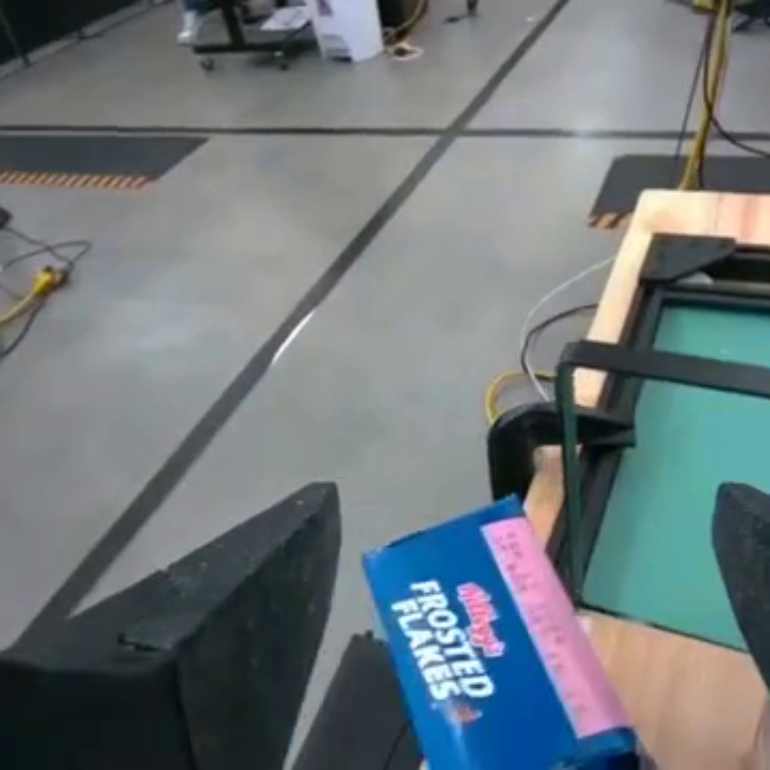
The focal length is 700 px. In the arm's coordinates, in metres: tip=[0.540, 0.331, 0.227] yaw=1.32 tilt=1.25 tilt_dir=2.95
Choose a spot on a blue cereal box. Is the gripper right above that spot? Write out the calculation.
Blue cereal box: pixel (514, 709)
Where the gripper would land: (556, 665)
Offset right in the picture ≈ -0.009 m
Offset up in the picture ≈ -0.008 m
Picture right, in the arm's axes = (cos(yaw), sin(yaw)) = (cos(1.32), sin(1.32)) = (0.248, 0.969)
Picture up, in the arm's axes = (-sin(yaw), cos(yaw)) = (-0.969, 0.248)
Move = offset right × picture right + offset up × picture up = -0.009 × (0.248, 0.969) + (-0.008) × (-0.969, 0.248) = (0.006, -0.011) m
Goal = tip + move = (0.540, 0.331) + (0.006, -0.011) = (0.546, 0.320) m
Distance to move = √(0.006² + (-0.011)²) = 0.013 m
Lined up (within 0.02 m)? 0.013 < 0.02, so yes
